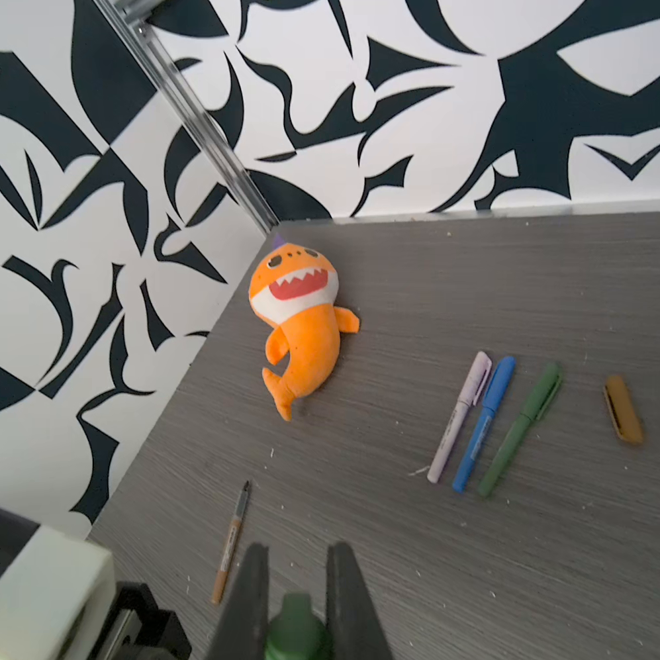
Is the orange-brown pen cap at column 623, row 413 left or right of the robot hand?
right
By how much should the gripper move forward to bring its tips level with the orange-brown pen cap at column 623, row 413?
approximately 23.2 centimeters
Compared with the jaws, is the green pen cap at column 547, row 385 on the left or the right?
right
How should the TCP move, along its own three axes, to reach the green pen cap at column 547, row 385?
right by 24.1 centimeters, then down by 15.9 centimeters, then forward by 28.1 centimeters
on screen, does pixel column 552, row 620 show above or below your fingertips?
below
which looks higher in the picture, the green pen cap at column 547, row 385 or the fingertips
the green pen cap at column 547, row 385
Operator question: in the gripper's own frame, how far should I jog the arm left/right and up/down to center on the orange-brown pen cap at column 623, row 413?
right by 27.8 centimeters, then down by 15.1 centimeters
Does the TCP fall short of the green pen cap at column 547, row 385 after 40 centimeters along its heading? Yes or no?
no
